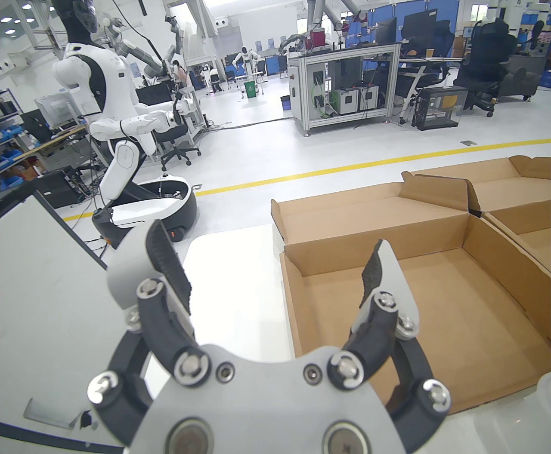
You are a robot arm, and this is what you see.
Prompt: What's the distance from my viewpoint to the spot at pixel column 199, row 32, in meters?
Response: 4.693 meters.

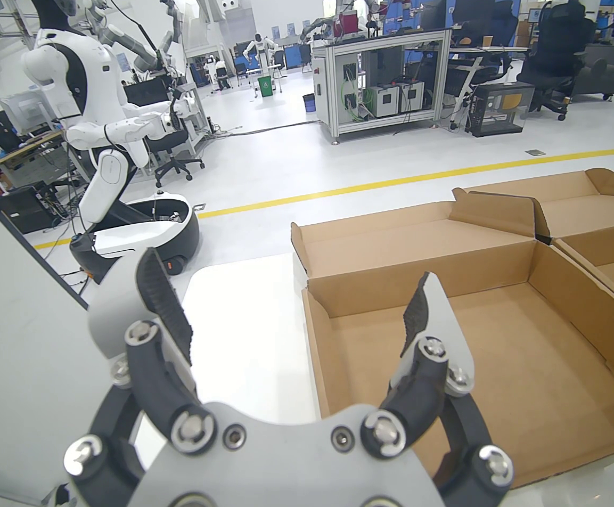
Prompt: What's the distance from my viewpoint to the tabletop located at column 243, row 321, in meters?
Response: 0.382 meters.

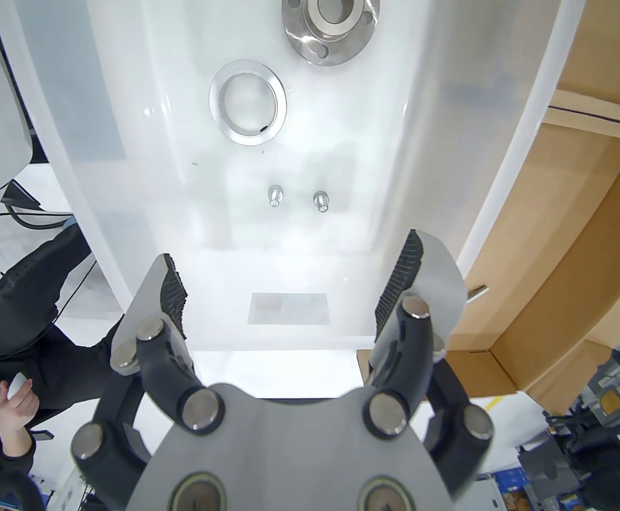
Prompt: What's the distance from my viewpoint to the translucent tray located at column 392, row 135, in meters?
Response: 0.179 meters.

